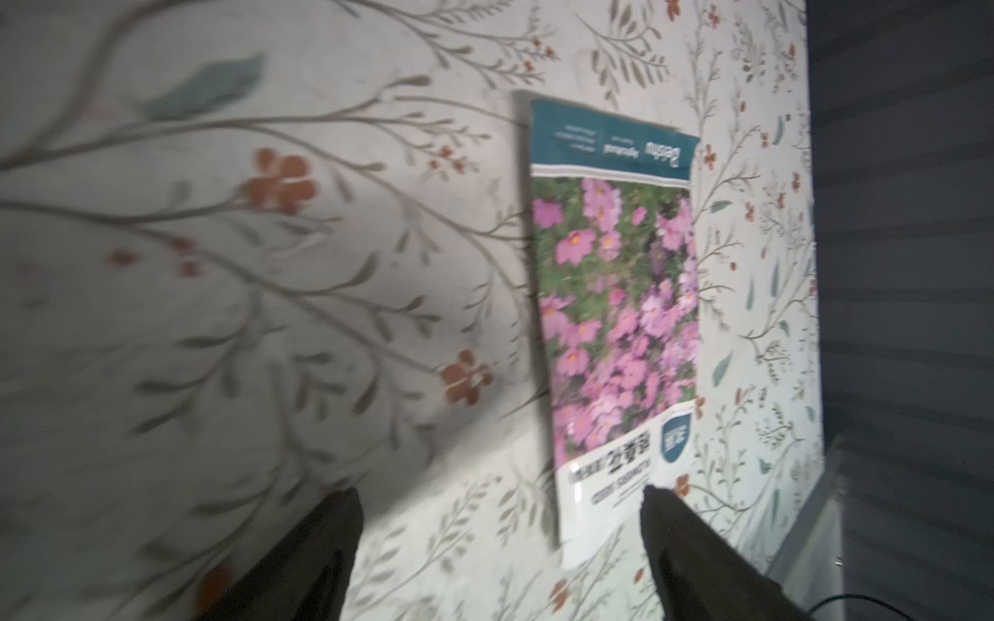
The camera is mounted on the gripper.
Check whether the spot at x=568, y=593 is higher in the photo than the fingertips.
no
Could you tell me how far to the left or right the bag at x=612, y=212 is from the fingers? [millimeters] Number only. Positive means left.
-48
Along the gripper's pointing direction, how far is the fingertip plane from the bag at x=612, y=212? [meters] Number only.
0.082
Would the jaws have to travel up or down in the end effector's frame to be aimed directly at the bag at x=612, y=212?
up
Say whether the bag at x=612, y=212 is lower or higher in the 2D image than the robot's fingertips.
higher
